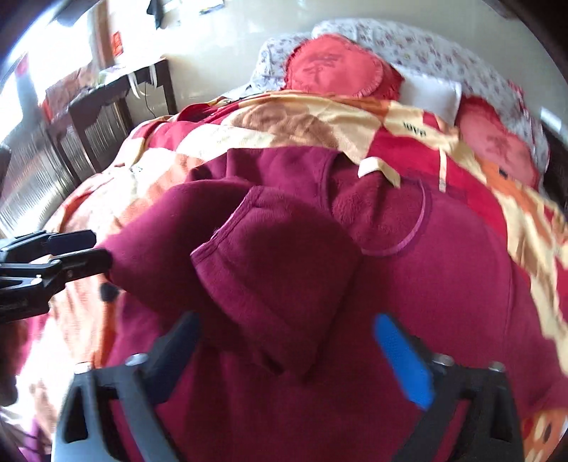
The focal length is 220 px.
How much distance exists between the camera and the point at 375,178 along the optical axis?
7.26 inches

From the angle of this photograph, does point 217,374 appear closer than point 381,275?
Yes

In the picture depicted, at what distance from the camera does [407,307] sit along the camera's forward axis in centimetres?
14.5

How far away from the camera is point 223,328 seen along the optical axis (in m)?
0.14

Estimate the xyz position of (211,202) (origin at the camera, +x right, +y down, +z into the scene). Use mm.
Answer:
(-49, -33, 136)

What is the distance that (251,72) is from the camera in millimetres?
993

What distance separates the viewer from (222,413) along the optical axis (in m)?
0.12

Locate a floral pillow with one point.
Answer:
(426, 53)

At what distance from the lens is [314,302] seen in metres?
0.13

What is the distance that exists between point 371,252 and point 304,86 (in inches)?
25.48

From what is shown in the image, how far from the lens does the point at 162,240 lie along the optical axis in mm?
124

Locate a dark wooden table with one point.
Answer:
[120,102]

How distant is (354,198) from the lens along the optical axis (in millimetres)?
185

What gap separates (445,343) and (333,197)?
160 mm

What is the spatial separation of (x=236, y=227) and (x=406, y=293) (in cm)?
13.3

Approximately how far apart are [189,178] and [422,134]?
0.42m

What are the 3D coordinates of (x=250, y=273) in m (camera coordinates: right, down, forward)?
(-0.020, 0.012, 0.121)

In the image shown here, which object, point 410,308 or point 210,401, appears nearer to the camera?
point 210,401

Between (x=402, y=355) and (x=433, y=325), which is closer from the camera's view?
(x=402, y=355)
